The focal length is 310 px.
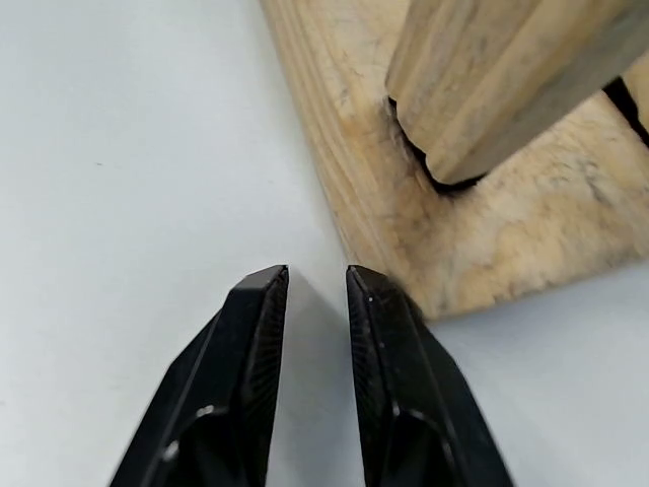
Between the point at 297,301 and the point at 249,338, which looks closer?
the point at 249,338

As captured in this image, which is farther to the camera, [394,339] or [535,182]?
[535,182]

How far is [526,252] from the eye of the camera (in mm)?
84

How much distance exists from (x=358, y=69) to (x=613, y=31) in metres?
0.073

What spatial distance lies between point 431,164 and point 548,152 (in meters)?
0.040

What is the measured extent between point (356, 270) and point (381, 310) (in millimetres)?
16

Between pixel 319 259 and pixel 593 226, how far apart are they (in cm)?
8.1

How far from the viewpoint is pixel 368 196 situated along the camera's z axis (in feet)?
0.287

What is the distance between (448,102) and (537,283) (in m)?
0.052

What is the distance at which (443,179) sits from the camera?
80mm

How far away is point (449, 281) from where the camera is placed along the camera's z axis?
83mm

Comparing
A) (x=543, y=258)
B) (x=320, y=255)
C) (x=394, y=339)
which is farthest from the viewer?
(x=320, y=255)

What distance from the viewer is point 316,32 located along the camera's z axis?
0.366ft

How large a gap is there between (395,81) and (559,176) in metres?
0.055

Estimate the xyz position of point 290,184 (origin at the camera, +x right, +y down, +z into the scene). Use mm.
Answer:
(-13, -29, 120)

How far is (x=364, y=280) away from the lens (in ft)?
0.239

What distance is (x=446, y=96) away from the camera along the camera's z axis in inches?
2.61

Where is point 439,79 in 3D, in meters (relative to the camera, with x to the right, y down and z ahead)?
(0.025, -0.038, 0.066)

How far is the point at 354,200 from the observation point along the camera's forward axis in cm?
9.1

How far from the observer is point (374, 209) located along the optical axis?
3.41 inches

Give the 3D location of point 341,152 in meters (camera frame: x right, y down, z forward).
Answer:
(0.005, -0.033, 0.094)

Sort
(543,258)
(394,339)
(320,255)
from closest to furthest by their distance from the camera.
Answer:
(394,339) → (543,258) → (320,255)

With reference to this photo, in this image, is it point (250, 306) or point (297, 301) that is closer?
point (250, 306)
